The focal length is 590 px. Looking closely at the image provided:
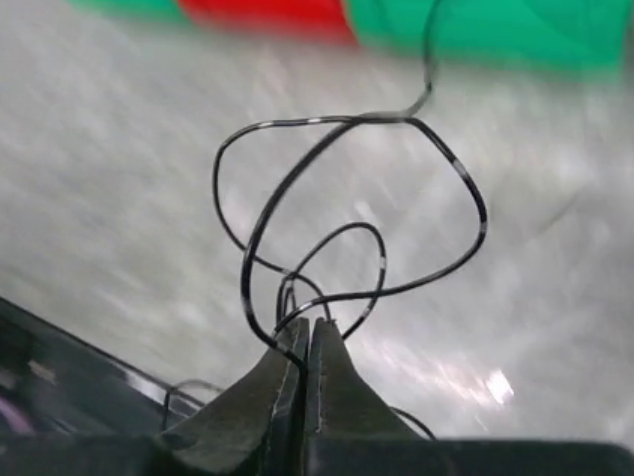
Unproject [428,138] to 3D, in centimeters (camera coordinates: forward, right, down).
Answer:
(28.7, 5.4, -4.8)

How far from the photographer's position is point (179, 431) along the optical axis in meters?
0.080

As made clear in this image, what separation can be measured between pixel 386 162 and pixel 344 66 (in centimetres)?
6.0

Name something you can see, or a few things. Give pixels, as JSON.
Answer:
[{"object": "black cable", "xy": [322, 122]}]

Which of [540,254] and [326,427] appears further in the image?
[540,254]

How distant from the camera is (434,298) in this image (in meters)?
0.278

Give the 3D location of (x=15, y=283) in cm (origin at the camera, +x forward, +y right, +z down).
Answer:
(46.1, -23.3, 3.5)

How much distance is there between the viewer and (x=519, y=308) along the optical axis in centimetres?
25.7

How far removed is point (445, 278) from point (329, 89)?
121 mm

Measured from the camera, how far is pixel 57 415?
1.370 feet

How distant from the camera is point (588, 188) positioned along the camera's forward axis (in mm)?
246

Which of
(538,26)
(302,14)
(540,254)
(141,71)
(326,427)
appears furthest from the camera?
(141,71)

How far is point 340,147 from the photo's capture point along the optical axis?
1.029ft

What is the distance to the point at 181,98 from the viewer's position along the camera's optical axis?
1.246 feet

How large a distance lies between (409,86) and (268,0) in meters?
0.083

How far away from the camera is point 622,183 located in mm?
239

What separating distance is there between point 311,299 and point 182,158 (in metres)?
0.131

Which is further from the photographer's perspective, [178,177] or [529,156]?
[178,177]
